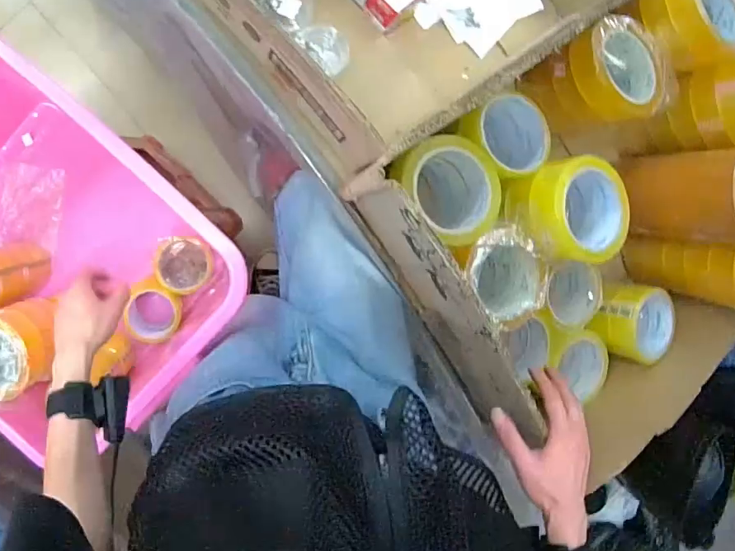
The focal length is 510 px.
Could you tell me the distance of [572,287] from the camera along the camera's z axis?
582 millimetres

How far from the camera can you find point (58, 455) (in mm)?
353

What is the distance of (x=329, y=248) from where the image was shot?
0.608 metres

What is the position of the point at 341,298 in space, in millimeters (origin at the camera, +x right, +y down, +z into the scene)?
(-30, 26, 576)

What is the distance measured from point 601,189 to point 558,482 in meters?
0.277

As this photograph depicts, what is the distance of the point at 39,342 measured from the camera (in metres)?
0.514

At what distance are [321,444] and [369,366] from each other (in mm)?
164

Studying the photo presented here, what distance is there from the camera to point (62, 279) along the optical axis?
75.7cm

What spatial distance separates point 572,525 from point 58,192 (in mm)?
862

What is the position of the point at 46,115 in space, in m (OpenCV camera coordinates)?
(-0.510, -0.286, 0.696)

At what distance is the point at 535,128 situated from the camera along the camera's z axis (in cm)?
49.4

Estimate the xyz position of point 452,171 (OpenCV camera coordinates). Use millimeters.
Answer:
(92, -108, 522)

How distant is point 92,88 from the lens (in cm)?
118.9

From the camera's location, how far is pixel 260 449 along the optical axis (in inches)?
14.25

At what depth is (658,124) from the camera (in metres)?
0.500
